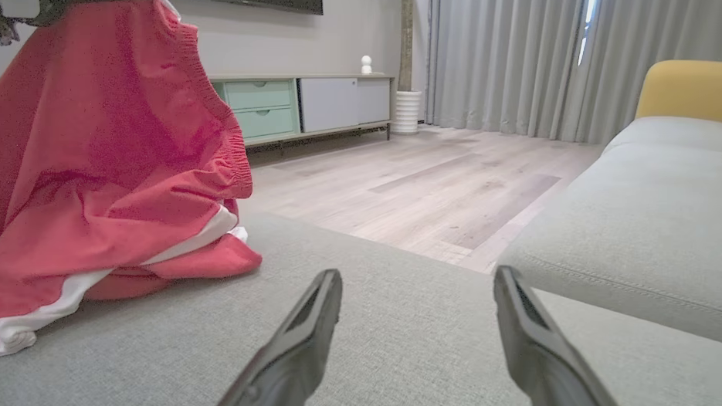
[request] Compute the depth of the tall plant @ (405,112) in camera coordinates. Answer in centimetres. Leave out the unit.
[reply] 337.1
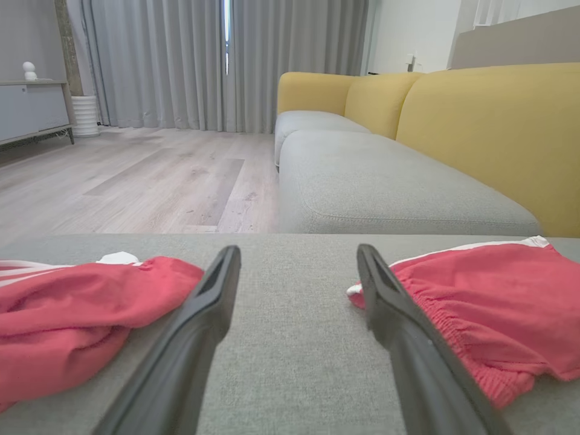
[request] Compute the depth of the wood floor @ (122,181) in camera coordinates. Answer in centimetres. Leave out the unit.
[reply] 171.9
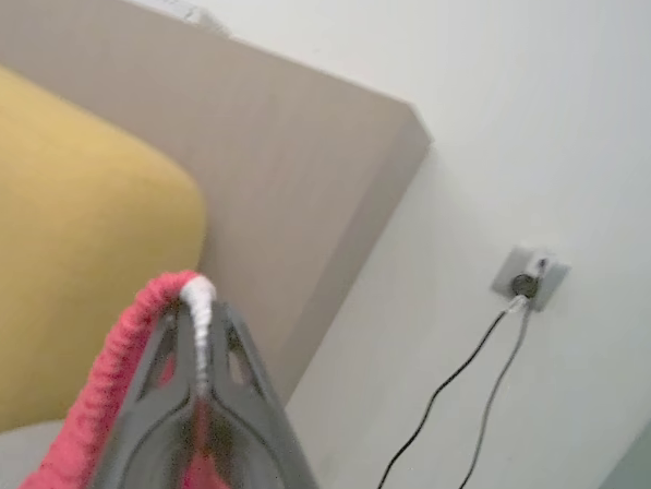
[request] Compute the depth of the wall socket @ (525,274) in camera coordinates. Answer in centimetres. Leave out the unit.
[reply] 100.0
